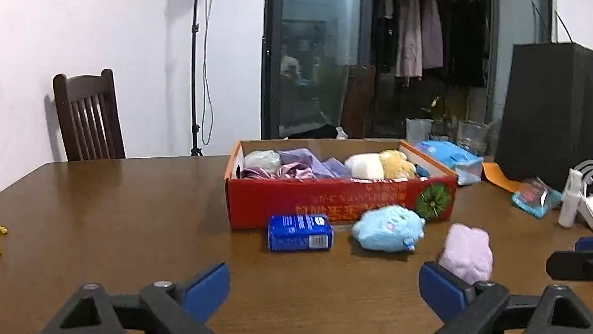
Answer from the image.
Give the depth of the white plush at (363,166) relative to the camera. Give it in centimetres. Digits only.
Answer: 53.2
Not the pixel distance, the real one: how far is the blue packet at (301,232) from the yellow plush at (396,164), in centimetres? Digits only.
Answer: 25.6
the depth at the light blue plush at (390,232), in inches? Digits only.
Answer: 14.4
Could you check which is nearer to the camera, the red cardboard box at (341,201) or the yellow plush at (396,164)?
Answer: red cardboard box
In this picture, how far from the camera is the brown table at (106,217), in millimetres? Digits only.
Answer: 417
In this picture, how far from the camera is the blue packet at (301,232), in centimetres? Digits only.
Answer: 36.8
